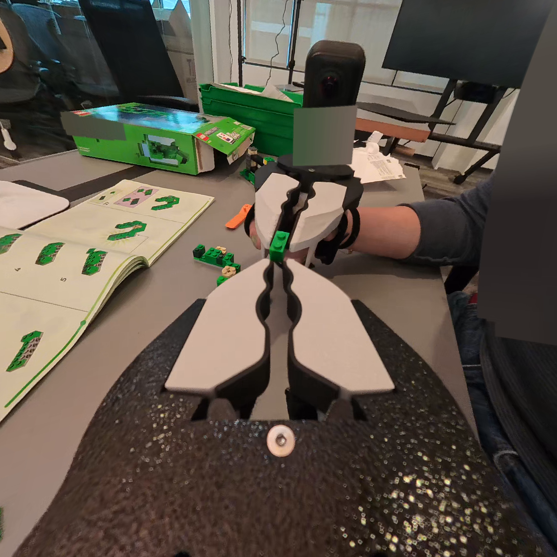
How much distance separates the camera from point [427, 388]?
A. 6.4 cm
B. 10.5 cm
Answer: A
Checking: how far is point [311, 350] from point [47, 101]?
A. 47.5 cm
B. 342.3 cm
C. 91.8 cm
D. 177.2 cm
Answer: B
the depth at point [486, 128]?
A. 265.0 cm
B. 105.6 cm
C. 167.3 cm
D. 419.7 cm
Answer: A
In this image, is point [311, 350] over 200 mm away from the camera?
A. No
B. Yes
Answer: A
